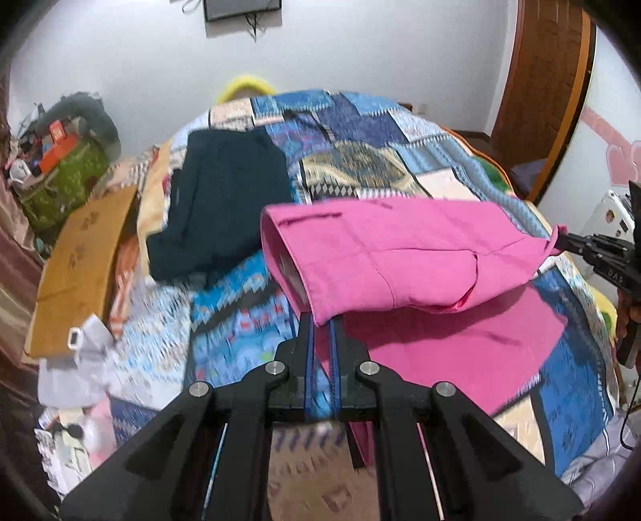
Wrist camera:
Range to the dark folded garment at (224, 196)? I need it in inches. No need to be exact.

Roughly 14 in.

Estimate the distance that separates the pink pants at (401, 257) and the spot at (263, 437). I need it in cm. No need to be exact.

Roughly 14 cm.

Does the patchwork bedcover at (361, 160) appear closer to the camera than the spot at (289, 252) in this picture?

No.

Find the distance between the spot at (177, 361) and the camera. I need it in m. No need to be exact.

Roughly 0.26 m.

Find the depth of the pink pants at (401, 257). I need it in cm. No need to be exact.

Roughly 16 cm.

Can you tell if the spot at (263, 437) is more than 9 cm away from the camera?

No.

